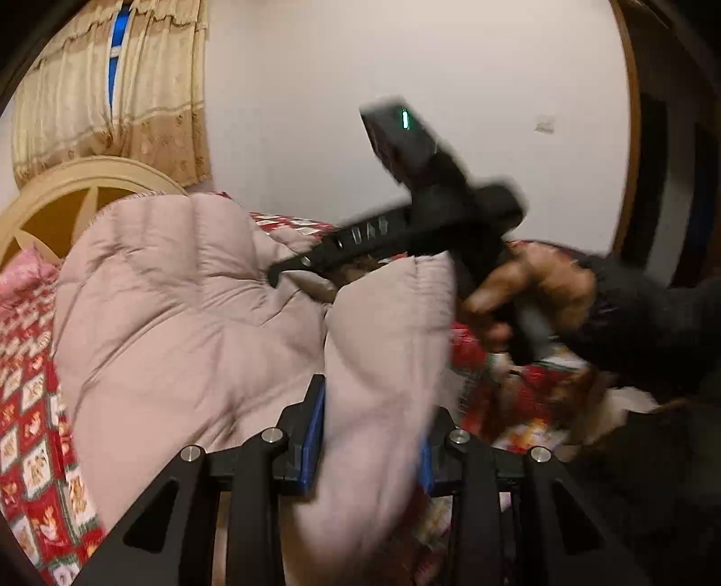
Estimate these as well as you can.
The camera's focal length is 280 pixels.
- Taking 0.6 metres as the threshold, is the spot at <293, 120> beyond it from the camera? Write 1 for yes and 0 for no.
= 1
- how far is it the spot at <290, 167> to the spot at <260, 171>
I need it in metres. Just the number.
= 0.26
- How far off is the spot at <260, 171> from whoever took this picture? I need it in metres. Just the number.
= 1.69
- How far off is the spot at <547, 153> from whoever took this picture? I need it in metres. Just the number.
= 0.82
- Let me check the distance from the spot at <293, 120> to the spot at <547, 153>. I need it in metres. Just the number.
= 1.44
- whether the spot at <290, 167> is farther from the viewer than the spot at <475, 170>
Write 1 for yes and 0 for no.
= 1
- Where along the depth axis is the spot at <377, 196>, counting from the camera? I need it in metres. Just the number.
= 1.43
